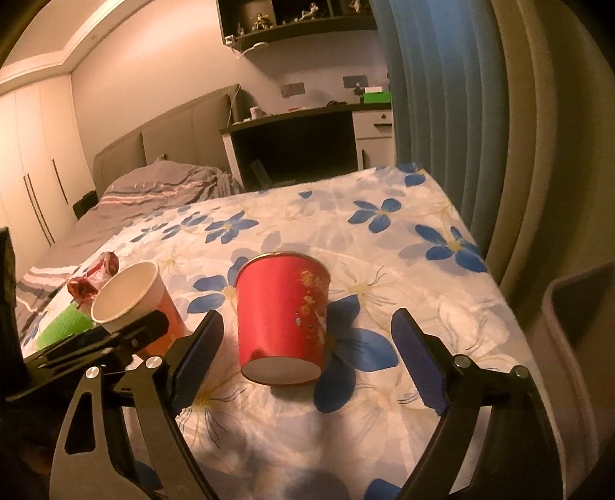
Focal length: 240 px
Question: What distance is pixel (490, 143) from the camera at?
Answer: Its depth is about 29.2 centimeters.

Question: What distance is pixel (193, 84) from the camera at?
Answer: Its depth is about 139.8 centimeters.

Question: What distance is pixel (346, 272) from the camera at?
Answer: Its depth is about 24.4 centimeters.

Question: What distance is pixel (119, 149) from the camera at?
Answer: Its depth is about 153.9 centimeters.

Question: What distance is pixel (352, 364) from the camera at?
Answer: Its depth is about 15.7 centimeters.

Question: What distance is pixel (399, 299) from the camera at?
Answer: Its depth is about 20.0 centimeters.

